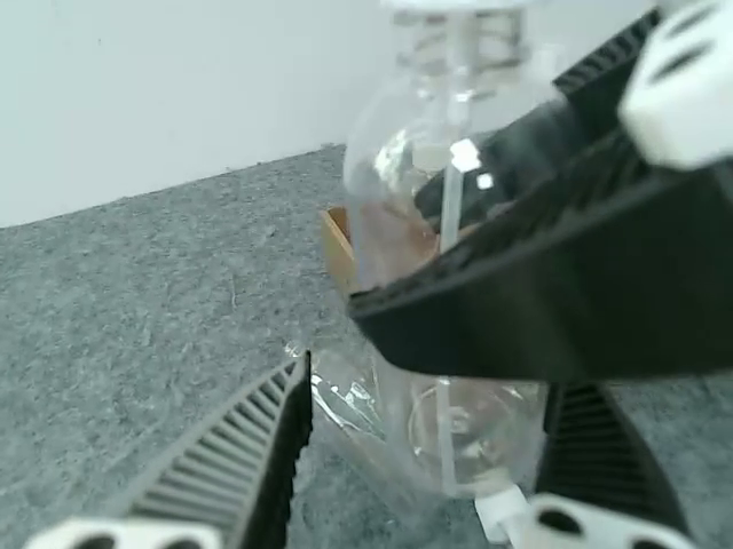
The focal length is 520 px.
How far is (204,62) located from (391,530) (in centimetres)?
37.0

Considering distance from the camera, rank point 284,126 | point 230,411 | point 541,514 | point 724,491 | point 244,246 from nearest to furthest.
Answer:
point 541,514 → point 230,411 → point 724,491 → point 244,246 → point 284,126

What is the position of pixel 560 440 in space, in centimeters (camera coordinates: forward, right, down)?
(8.8, 3.3, 2.8)

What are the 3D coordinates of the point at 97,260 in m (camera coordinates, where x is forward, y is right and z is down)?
(0.347, -0.179, -0.012)

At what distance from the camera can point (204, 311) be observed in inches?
12.03

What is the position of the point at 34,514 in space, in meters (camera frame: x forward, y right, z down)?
(0.230, -0.147, 0.106)

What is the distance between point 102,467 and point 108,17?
311mm

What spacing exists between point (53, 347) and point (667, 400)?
32.7cm

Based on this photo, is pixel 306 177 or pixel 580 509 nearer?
pixel 580 509

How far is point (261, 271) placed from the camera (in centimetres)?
32.7

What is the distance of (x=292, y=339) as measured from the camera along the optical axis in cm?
29.0

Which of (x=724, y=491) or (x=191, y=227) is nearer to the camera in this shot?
(x=724, y=491)

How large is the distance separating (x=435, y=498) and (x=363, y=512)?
32 millimetres

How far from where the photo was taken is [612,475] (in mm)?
79

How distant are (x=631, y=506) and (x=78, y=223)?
39.6cm

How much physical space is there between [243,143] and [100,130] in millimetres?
115

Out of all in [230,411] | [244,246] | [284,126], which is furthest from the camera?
[284,126]

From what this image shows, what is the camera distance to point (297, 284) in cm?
31.8

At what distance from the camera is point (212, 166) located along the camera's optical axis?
0.47 m

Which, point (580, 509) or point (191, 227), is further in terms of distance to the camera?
point (191, 227)

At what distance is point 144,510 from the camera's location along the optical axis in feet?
0.25

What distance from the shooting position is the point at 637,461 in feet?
0.27

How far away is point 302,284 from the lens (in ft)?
1.04
